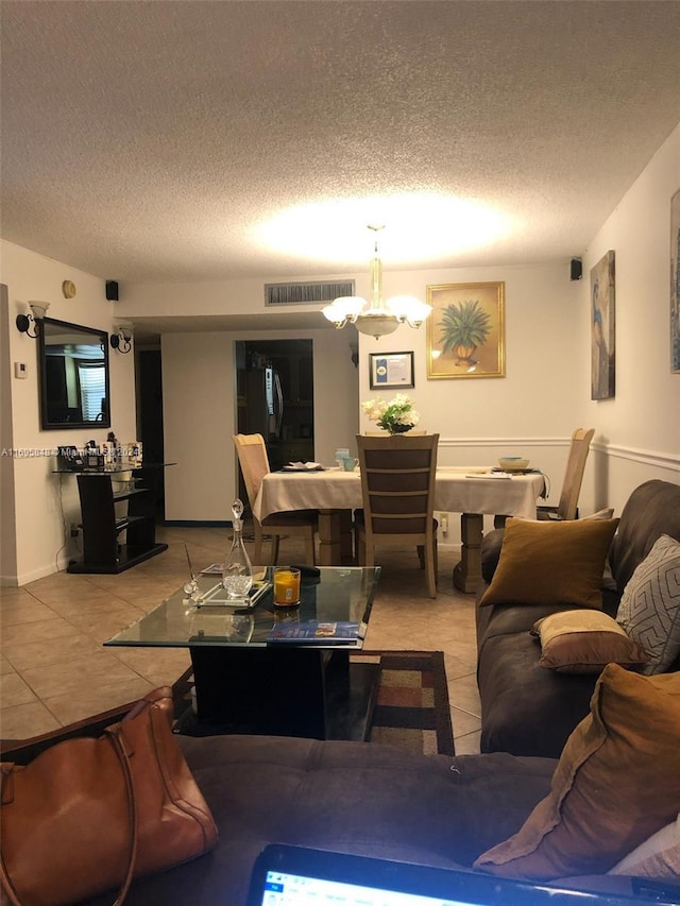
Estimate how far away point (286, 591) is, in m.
2.281
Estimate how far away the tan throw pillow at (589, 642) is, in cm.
159.2
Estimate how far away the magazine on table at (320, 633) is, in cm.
198.7
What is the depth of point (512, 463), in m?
4.406
